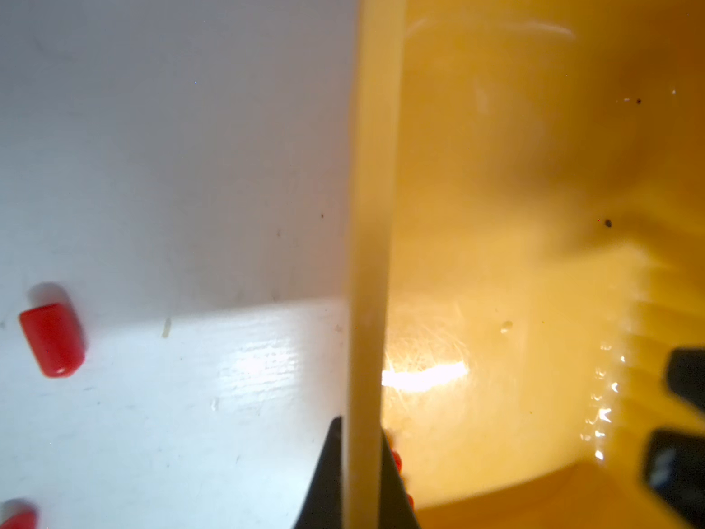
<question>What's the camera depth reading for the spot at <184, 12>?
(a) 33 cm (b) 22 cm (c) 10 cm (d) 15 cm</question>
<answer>c</answer>
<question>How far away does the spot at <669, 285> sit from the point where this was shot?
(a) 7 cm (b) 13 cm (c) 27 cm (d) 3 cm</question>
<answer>b</answer>
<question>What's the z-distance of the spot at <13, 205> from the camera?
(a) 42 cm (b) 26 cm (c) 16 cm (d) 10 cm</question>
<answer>d</answer>
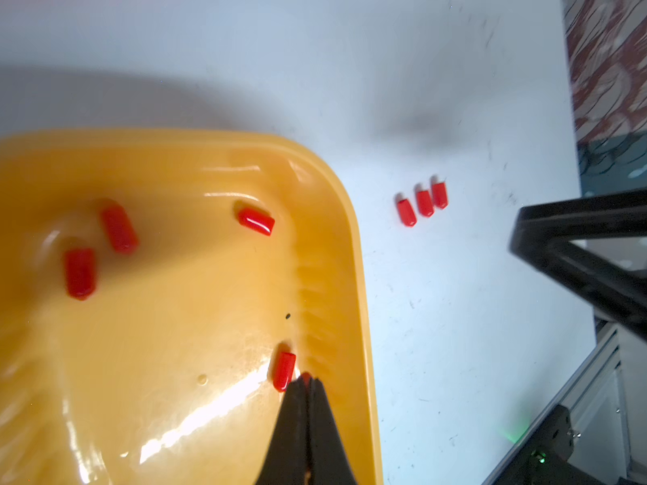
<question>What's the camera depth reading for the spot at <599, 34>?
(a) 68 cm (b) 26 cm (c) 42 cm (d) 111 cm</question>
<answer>c</answer>
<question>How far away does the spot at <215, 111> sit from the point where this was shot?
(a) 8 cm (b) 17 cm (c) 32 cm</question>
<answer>b</answer>
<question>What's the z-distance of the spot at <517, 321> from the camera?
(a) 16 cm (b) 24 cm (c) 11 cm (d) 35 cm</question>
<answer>d</answer>
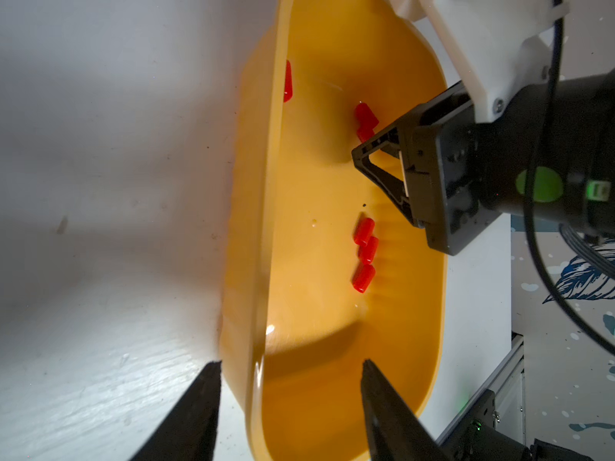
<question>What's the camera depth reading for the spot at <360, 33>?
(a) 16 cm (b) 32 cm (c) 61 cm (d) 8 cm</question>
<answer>a</answer>
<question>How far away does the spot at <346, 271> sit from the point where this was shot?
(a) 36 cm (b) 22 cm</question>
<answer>b</answer>
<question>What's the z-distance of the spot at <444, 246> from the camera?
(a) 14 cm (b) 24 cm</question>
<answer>a</answer>
